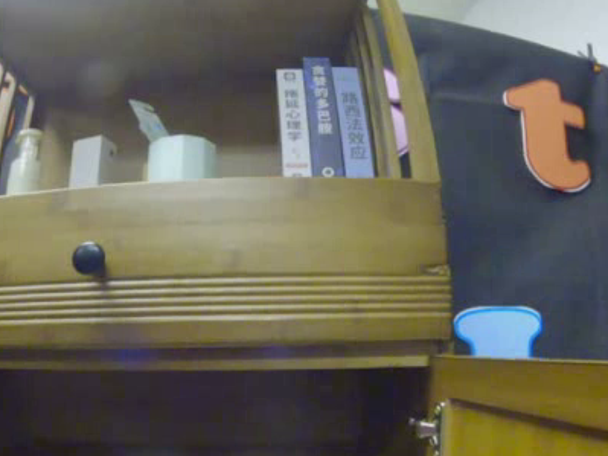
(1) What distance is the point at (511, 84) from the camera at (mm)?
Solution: It's about 993 mm away.
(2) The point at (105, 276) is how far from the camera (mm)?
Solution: It's 337 mm away.
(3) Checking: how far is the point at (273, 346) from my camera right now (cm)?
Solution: Estimated at 33.0 cm.
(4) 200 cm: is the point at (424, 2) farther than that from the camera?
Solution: no
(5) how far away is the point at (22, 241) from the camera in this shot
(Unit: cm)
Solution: Roughly 34.7 cm.
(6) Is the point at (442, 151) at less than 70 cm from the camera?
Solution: no
